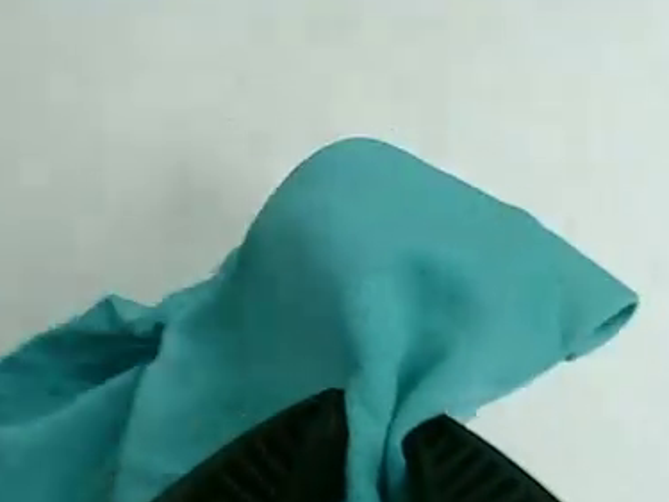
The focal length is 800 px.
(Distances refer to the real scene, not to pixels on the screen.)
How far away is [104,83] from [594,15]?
18.5 cm

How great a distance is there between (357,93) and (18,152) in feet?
0.41

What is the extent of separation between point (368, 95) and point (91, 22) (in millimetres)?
108

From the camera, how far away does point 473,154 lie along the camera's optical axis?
292 mm

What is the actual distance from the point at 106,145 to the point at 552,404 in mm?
184

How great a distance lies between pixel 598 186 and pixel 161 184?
157mm

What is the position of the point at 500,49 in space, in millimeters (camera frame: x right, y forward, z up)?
(62, 302, 75)

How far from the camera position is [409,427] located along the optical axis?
129 millimetres

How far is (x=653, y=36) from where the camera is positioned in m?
0.30

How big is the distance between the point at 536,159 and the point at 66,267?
171 mm

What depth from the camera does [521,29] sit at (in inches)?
11.95

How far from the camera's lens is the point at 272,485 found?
10.9cm

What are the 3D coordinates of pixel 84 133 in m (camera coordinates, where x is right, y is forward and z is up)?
(-0.090, 0.307, 0.042)

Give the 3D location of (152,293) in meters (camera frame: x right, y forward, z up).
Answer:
(-0.063, 0.288, -0.015)

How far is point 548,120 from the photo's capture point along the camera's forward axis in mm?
293

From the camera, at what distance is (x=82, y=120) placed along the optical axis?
0.31m

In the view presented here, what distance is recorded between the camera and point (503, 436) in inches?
10.36

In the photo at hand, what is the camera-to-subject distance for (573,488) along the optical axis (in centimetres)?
25.6
